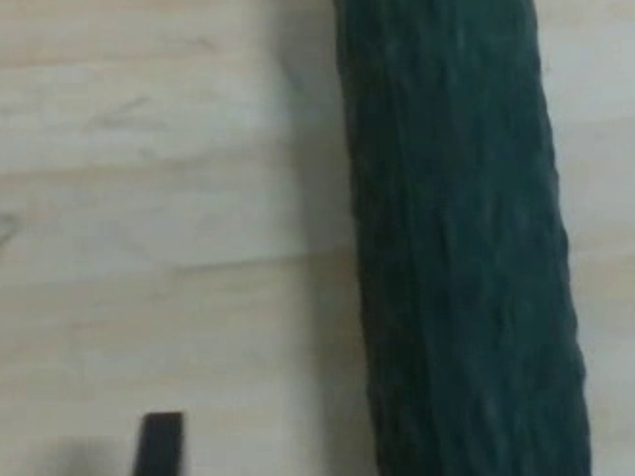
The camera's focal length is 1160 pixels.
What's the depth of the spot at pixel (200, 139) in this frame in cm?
Roughly 23.7 cm from the viewpoint.
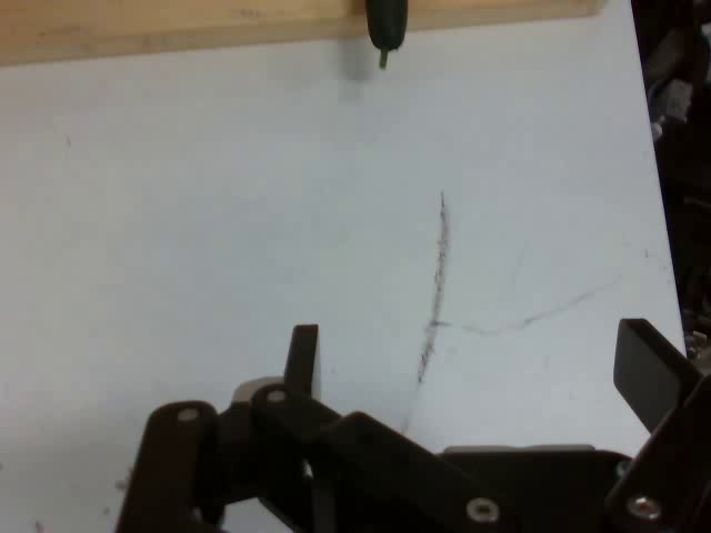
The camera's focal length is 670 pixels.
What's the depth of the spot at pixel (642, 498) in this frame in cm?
Roughly 9.6 cm from the viewpoint.
